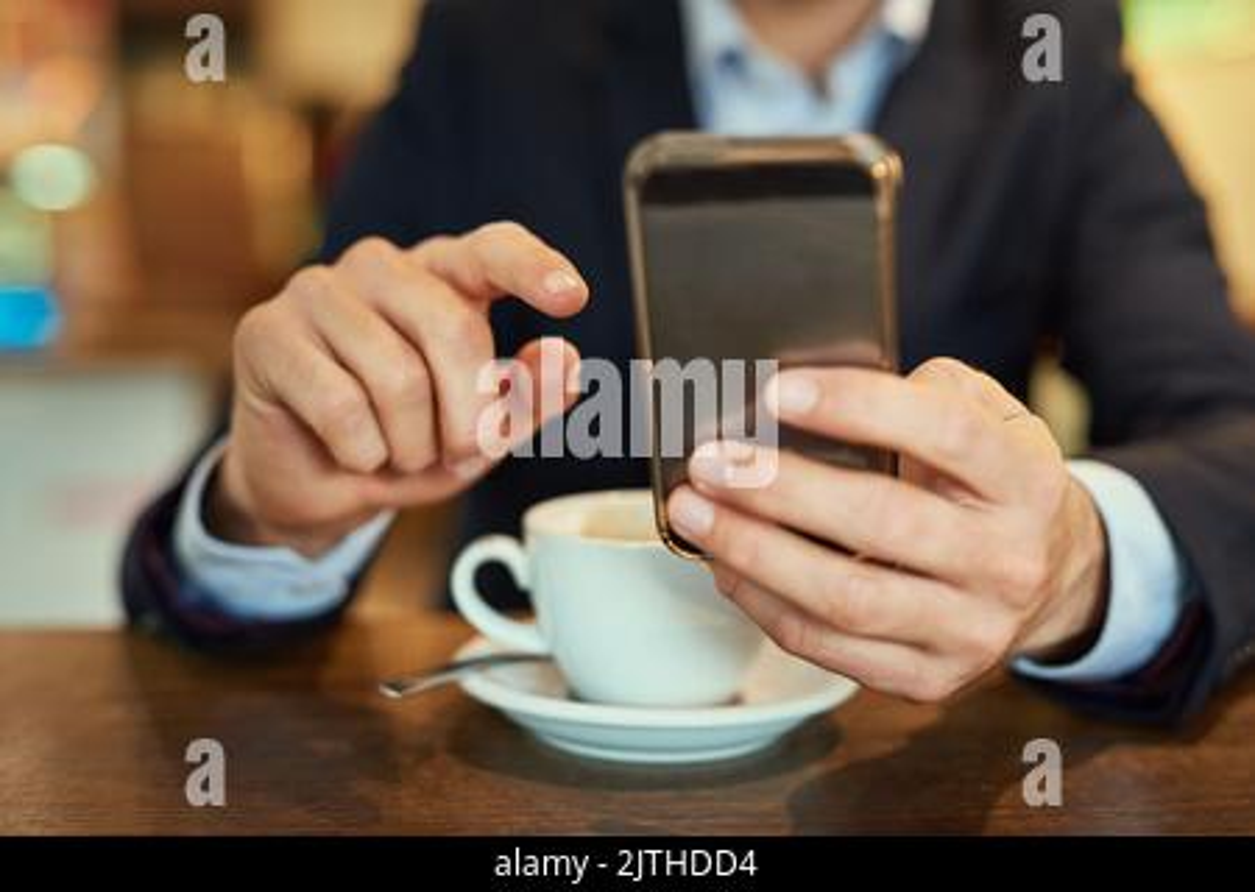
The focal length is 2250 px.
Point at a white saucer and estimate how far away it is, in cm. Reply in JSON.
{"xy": [659, 726], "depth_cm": 79.5}
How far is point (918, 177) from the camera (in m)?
1.33
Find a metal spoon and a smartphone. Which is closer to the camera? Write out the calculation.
Metal spoon: at (455, 673), depth ≈ 88.7 cm
Smartphone: at (759, 280), depth ≈ 69.2 cm
Comparison: 69.2 < 88.7
Closer to the camera: smartphone
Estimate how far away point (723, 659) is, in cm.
83.0
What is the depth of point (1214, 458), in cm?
93.3
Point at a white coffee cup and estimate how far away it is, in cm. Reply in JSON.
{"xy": [612, 603], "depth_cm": 81.9}
